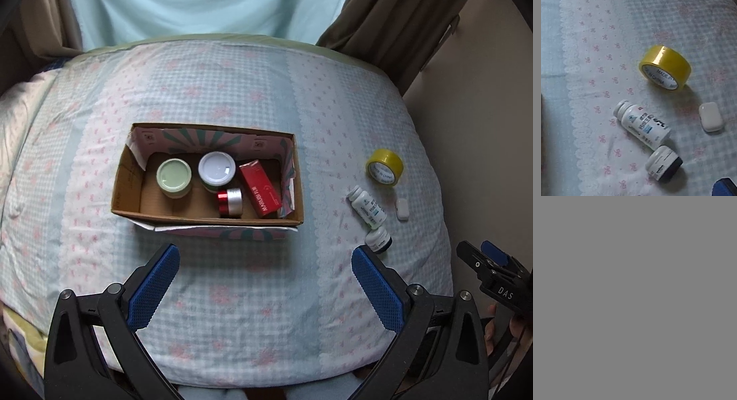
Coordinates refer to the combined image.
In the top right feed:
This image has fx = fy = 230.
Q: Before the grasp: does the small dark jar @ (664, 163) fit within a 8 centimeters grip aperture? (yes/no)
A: Yes
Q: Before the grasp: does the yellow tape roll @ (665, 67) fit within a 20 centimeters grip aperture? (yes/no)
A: Yes
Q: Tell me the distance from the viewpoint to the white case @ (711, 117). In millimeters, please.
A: 411 millimeters.
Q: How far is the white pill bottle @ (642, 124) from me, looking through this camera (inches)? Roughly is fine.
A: The white pill bottle @ (642, 124) sits about 15 inches away.
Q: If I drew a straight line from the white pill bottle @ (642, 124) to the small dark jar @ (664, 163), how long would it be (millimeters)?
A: About 78 millimeters, straight-line.
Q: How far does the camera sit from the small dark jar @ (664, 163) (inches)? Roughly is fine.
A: I'd estimate 14 inches.
